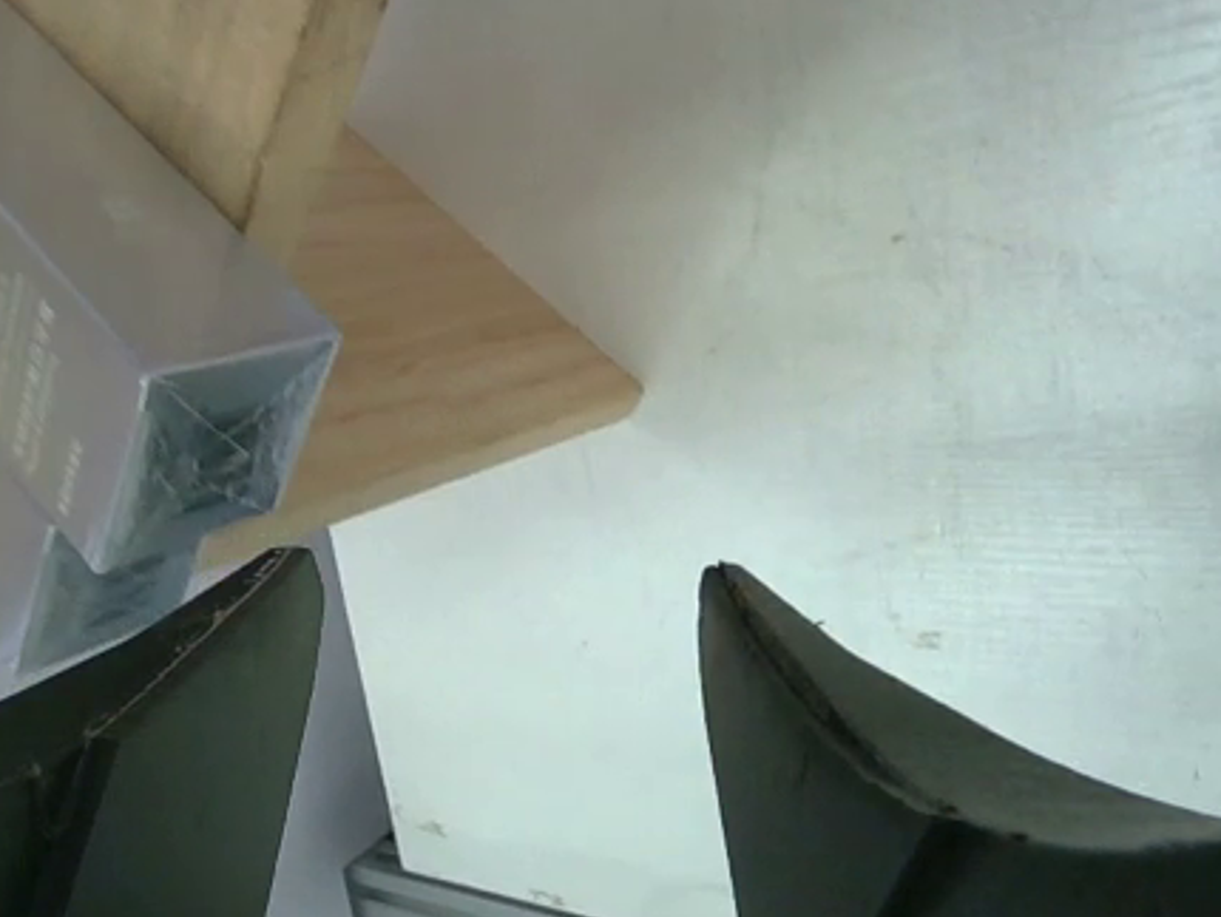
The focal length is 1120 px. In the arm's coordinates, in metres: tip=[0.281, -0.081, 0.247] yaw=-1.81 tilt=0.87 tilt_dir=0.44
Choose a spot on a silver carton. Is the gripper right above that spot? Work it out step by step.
Silver carton: pixel (134, 353)
Where the gripper would land: (1009, 367)
Error right in the picture ≈ -0.058 m
Error up in the picture ≈ 0.027 m
Picture right, in the arm's axes = (cos(yaw), sin(yaw)) = (cos(-1.81), sin(-1.81)) = (-0.237, -0.972)
Picture up, in the arm's axes = (-sin(yaw), cos(yaw)) = (0.972, -0.237)
Move = error right × picture right + error up × picture up = -0.058 × (-0.237, -0.972) + 0.027 × (0.972, -0.237) = (0.040, 0.050) m
Goal = tip + move = (0.281, -0.081) + (0.040, 0.050) = (0.321, -0.031) m
Distance to move = √(0.040² + 0.050²) = 0.064 m
Lined up (within 0.02 m)? 0.064 ≥ 0.02, so no
